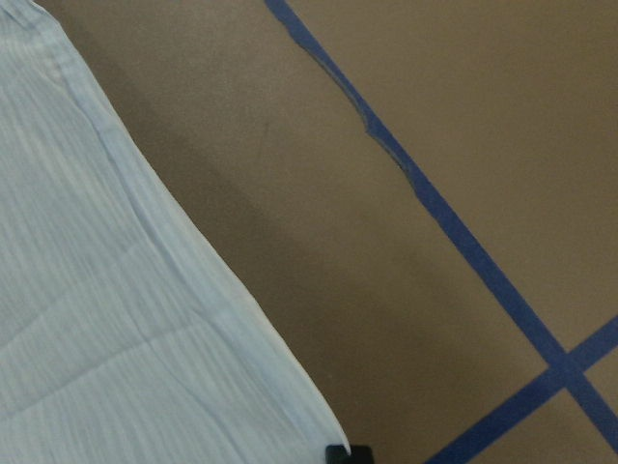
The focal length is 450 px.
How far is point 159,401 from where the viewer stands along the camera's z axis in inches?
7.62

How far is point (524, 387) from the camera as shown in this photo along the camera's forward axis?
7.69 inches

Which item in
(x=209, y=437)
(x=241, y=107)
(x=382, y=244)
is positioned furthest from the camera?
(x=241, y=107)

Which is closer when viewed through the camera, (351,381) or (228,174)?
(351,381)

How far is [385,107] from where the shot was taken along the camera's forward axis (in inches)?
9.04

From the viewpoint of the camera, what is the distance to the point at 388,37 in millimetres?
239

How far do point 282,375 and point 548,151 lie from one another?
0.546 feet

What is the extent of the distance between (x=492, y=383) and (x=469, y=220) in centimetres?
7.4

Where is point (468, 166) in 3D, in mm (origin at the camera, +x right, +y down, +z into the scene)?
(78, -31, 220)

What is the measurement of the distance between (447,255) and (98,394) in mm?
171

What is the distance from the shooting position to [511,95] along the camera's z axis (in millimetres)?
228

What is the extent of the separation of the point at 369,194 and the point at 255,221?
0.189ft

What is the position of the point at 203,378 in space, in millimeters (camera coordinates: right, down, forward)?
(-46, 63, 191)

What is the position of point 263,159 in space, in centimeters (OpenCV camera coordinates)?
(-2.4, -3.6, 22.7)

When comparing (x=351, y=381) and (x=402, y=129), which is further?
(x=402, y=129)

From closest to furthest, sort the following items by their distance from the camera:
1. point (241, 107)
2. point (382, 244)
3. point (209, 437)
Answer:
point (209, 437)
point (382, 244)
point (241, 107)

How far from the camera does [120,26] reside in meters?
0.25

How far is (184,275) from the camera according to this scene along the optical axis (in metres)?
0.20

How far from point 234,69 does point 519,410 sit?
21.6 cm

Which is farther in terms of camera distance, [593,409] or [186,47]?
[186,47]

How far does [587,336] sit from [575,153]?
0.289ft

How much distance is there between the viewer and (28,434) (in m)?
0.20

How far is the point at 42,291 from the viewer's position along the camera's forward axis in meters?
0.21
